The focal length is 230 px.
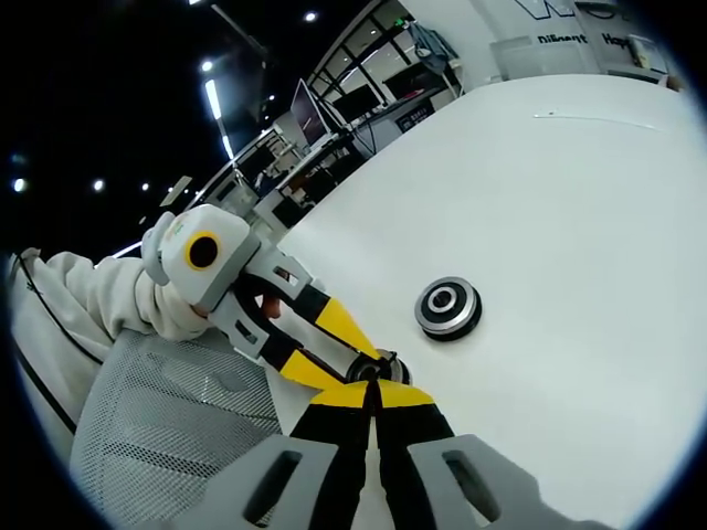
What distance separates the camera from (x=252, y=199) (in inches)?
182.76

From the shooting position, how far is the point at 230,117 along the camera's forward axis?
3.155 m

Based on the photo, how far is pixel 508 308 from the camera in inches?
5.01

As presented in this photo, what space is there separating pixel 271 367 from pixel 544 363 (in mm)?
255

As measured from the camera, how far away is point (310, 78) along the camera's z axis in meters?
3.447

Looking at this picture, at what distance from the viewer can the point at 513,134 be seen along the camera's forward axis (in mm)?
267

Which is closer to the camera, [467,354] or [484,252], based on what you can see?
[467,354]

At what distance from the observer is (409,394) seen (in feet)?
0.293

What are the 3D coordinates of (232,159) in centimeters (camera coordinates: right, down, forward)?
(-313.1, -266.3, 448.6)

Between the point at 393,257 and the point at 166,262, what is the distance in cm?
20.5

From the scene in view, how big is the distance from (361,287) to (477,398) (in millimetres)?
157

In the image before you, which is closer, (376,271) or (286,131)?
(376,271)

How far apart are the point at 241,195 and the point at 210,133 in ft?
5.876

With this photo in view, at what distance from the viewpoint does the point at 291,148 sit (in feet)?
11.643

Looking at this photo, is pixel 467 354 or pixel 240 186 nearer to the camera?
pixel 467 354

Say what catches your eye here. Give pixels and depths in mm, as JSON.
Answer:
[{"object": "metal wheel", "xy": [367, 369], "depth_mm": 139}]

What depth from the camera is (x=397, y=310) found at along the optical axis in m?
0.186

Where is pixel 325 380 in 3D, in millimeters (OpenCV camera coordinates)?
(-24, 66, 130)
